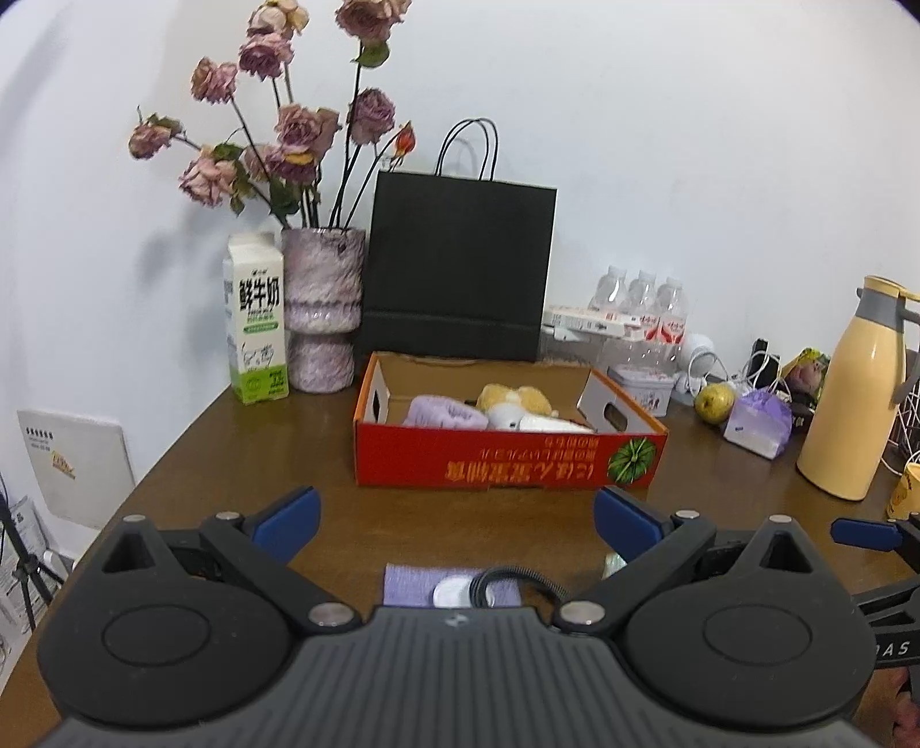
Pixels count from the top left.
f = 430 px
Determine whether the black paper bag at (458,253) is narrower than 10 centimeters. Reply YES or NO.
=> NO
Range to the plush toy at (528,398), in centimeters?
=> 53.3
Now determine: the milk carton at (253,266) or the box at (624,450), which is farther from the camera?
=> milk carton
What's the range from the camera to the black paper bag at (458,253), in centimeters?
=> 56.8
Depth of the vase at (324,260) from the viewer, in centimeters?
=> 53.7
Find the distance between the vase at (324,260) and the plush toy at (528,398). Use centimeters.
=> 32.3
